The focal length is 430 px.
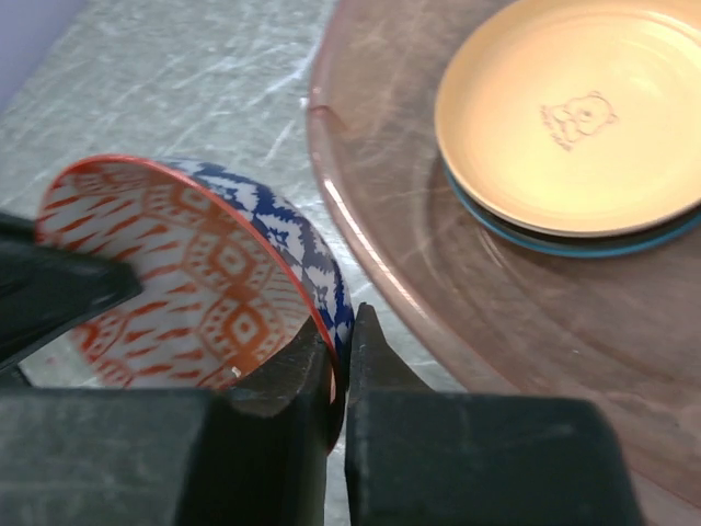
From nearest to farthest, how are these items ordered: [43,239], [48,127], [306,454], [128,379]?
[306,454] → [43,239] → [128,379] → [48,127]

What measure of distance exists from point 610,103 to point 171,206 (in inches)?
11.75

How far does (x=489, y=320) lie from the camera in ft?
1.057

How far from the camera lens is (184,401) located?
0.114 ft

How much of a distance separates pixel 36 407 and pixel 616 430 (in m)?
0.323

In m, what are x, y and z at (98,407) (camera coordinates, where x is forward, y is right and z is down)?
(0.034, -0.021, 0.012)

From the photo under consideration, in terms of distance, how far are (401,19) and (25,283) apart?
426 mm

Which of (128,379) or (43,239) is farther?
(128,379)

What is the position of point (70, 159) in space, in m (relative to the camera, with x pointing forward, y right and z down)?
(0.563, -0.381, -0.134)

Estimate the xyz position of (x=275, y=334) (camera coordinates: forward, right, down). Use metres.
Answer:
(0.179, -0.035, 0.031)

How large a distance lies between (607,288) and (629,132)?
10.8 centimetres

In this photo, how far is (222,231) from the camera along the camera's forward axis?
6.50 inches

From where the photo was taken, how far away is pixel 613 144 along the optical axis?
291 mm

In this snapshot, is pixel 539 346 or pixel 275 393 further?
pixel 539 346

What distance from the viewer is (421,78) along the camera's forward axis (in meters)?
0.411

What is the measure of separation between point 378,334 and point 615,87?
0.295 metres

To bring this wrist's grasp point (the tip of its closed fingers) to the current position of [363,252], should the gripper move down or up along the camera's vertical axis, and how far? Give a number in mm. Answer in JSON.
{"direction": "up", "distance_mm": 22}

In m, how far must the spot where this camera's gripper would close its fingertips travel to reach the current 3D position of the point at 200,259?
0.066

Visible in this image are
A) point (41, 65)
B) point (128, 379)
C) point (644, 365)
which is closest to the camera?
point (128, 379)

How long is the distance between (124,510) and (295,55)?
516 mm

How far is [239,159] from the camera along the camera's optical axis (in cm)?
45.9

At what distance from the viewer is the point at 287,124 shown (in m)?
0.451

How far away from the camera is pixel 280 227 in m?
0.114

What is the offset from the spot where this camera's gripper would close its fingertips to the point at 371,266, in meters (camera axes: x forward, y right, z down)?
(0.044, 0.011, -0.016)

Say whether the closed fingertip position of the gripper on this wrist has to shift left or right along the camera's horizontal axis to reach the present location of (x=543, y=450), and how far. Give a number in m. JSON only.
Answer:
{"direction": "right", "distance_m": 0.019}

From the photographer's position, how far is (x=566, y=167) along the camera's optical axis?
29.7 cm
